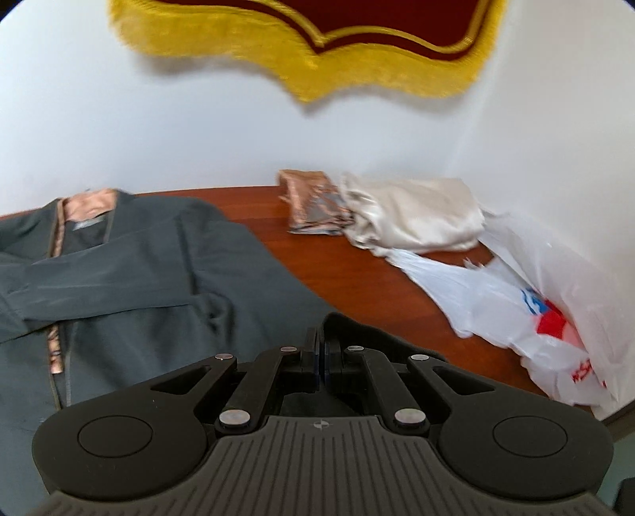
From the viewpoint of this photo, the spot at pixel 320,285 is 436 mm away.
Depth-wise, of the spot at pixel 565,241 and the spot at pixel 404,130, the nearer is the spot at pixel 565,241.
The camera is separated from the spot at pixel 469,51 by 426 mm.
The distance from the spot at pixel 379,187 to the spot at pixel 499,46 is 454 mm.
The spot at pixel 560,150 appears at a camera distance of 426 mm.
